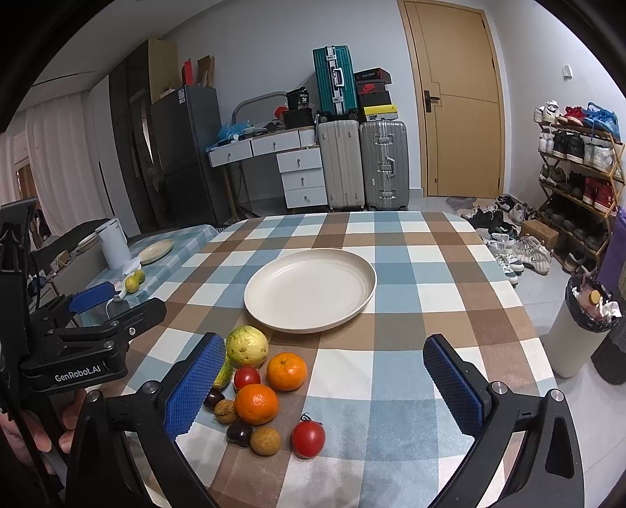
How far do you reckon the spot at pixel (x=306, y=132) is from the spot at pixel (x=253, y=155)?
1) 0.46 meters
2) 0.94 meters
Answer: 1) 0.46 meters
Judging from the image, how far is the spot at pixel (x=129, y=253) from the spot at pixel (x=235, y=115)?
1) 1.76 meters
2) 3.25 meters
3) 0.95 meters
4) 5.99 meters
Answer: 1) 1.76 meters
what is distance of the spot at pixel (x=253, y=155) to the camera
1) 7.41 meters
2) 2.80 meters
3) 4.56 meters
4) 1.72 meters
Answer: 4) 1.72 meters
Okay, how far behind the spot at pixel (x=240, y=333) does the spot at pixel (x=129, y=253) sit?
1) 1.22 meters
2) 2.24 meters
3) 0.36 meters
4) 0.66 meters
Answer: 4) 0.66 meters
